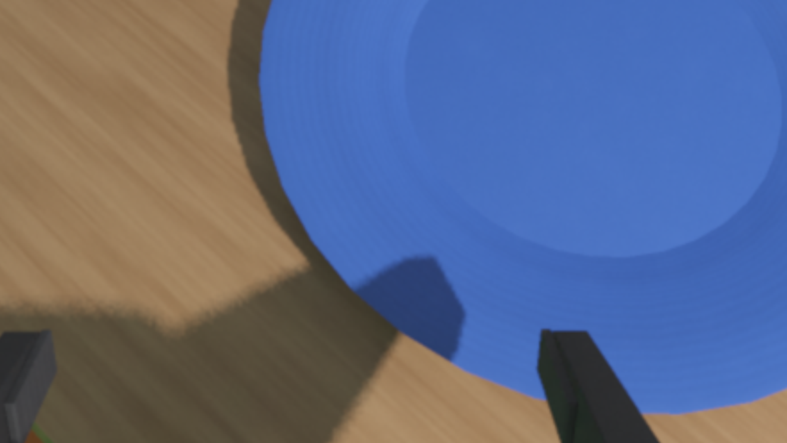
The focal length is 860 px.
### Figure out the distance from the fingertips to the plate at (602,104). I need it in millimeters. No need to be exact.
120

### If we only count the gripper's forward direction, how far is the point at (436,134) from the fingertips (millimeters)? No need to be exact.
79

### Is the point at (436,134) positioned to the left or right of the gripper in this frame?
right

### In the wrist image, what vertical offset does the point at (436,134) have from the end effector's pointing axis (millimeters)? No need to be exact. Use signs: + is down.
-11

